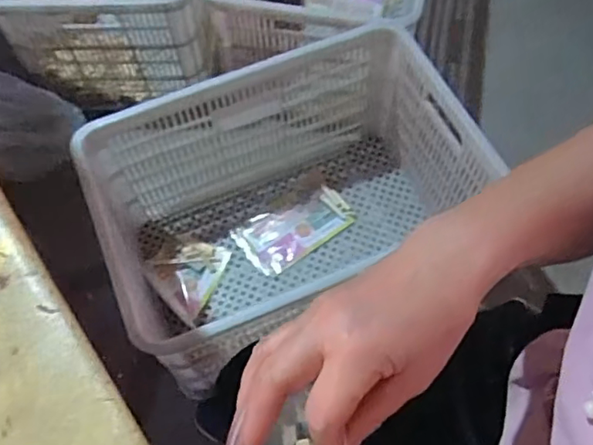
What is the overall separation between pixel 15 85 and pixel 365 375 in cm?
108.3

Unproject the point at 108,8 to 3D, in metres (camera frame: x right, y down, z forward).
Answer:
(-0.375, -0.425, 1.183)

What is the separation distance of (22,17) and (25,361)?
1028 millimetres

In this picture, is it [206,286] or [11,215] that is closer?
[11,215]

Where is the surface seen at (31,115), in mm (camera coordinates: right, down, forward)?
(-527, -212, 1180)

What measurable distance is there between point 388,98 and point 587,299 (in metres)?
0.983

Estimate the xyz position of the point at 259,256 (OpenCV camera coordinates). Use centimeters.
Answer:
(-7.7, 6.9, 121.8)

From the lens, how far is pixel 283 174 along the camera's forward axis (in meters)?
1.321

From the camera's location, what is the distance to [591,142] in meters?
0.416

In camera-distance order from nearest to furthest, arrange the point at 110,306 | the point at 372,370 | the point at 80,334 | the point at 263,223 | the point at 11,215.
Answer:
the point at 372,370, the point at 80,334, the point at 11,215, the point at 110,306, the point at 263,223

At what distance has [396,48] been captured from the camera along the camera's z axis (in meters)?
1.123

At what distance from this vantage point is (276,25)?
1201 mm

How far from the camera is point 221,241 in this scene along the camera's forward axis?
48.57 inches

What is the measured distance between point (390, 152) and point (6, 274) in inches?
40.92

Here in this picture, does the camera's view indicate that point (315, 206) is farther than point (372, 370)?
Yes

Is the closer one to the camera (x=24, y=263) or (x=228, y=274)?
(x=24, y=263)

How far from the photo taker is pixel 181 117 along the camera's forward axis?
1.082 m

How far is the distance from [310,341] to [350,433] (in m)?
0.054

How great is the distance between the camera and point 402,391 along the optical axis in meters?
0.304

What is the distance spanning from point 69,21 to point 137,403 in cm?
76.8

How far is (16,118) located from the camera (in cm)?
115.6

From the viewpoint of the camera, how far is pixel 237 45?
1.299 meters

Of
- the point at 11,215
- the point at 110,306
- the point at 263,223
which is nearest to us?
the point at 11,215
